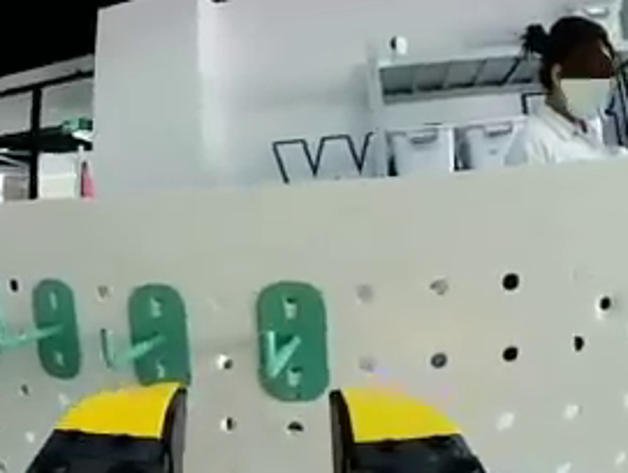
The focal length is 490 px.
[request] Which is nearer to us in this shot, pixel [244, 311] or pixel [110, 82]?
[reply] pixel [244, 311]
[request] Which is nearer to us in this shot, pixel [158, 93] or pixel [269, 249]?
[reply] pixel [269, 249]
[request] Which is nearer to us in this shot, pixel [200, 200] or pixel [107, 75]?
[reply] pixel [200, 200]
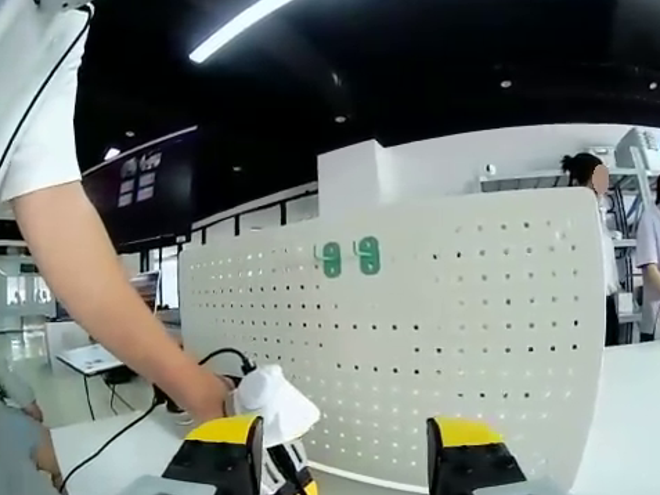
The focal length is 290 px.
[request] Which is nearer to us in this shot, pixel [159, 174] or pixel [386, 198]?
[reply] pixel [159, 174]
[request] Which is nearer to us in this shot, pixel [289, 197] or pixel [155, 191]?
[reply] pixel [155, 191]
[request] Which is nearer to us in this shot, pixel [388, 174] or pixel [282, 414]?
[reply] pixel [282, 414]
